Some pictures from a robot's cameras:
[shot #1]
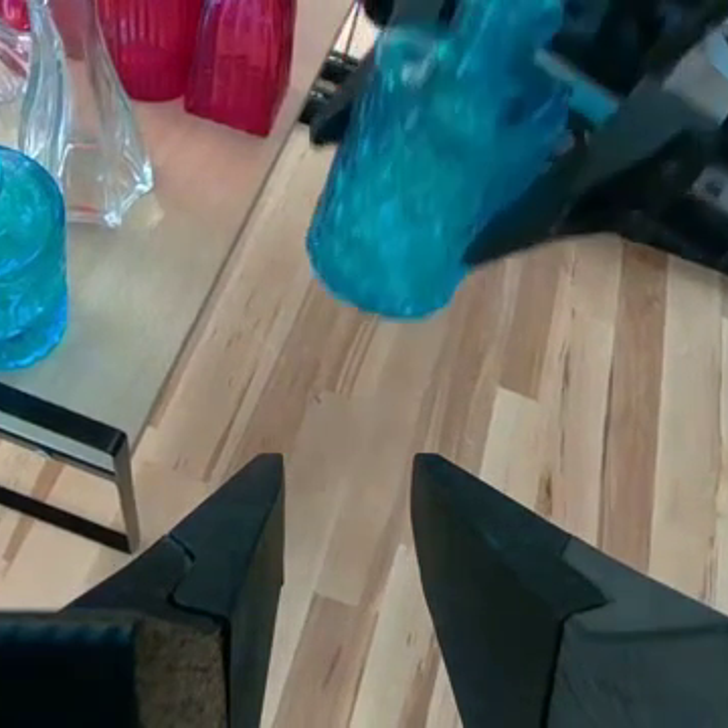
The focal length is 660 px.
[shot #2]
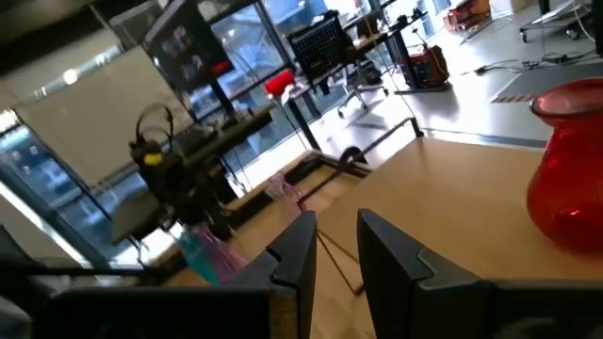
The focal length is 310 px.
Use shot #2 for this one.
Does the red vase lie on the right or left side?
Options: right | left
right
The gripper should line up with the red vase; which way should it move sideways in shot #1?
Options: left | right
left
